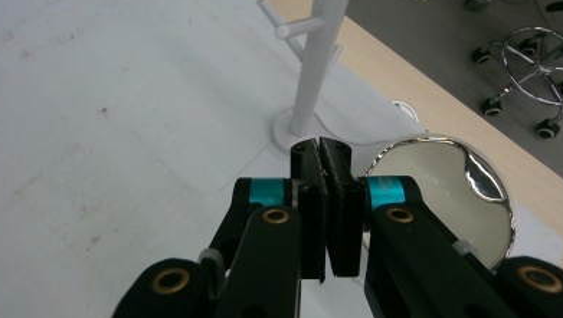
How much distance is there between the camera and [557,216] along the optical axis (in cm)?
37.6

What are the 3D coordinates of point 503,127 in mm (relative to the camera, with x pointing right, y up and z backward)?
(806, 115, -1120)

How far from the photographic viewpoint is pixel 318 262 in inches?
3.32

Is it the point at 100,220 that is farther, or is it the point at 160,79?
the point at 160,79

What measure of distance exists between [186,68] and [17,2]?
0.238 metres

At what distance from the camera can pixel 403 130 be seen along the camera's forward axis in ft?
1.204

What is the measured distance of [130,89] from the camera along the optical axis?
365 millimetres

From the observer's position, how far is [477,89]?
116.2cm

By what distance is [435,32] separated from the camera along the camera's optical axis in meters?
1.235

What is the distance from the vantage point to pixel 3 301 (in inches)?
11.50

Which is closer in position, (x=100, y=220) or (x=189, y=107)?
(x=100, y=220)

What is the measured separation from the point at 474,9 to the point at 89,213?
5.067 feet

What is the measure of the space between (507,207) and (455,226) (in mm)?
68

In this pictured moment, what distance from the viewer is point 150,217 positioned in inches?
12.72

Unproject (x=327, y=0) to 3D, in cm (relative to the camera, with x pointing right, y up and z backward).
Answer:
(2.5, 8.4, -16.4)

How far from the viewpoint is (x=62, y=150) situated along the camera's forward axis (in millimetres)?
338

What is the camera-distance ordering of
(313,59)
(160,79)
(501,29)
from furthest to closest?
(501,29) → (160,79) → (313,59)

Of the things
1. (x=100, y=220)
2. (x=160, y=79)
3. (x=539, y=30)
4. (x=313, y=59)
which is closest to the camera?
(x=313, y=59)

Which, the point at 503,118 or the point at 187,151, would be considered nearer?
the point at 187,151

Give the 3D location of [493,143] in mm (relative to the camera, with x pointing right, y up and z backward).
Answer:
(272, 20, -396)

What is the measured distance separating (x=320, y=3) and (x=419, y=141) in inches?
5.85

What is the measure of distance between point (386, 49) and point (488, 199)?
266 mm

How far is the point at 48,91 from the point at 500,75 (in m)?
1.411
